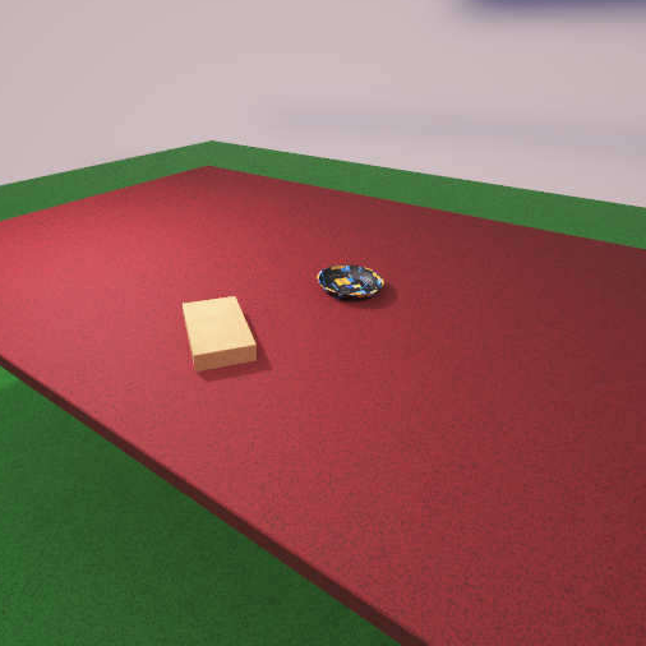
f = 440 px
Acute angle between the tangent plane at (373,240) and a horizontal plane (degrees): 0
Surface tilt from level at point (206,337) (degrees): 0
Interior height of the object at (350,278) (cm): 2.2
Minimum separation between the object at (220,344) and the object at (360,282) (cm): 16.8
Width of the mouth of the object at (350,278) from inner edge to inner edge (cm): 12.2
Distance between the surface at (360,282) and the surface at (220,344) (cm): 36.0
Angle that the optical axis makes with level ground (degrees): 33
